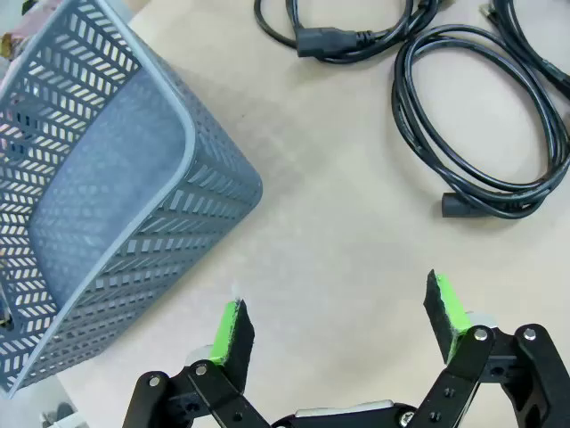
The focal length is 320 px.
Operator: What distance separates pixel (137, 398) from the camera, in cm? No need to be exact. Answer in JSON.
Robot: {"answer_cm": 8}
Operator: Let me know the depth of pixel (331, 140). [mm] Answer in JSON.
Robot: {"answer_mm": 243}
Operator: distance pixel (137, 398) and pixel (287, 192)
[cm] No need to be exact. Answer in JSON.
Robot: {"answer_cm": 19}
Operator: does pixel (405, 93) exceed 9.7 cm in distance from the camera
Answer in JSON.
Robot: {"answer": true}
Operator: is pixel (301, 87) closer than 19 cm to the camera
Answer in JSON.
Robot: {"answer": false}
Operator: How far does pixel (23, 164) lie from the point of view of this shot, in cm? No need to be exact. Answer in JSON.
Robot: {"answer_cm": 27}
